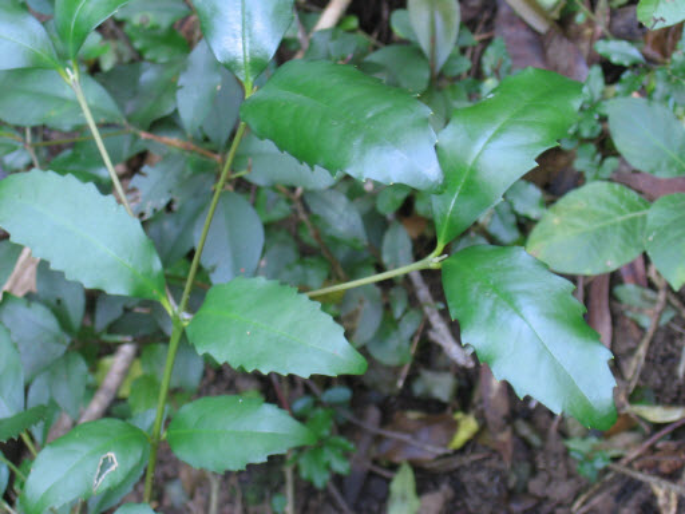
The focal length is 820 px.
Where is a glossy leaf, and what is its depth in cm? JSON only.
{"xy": [345, 125], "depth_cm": 29.0}
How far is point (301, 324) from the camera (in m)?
0.31
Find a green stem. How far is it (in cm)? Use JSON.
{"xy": [179, 316], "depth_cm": 34.6}
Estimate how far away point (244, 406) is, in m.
0.34
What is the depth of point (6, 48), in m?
0.34
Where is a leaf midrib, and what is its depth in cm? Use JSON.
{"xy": [478, 157], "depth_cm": 31.2}
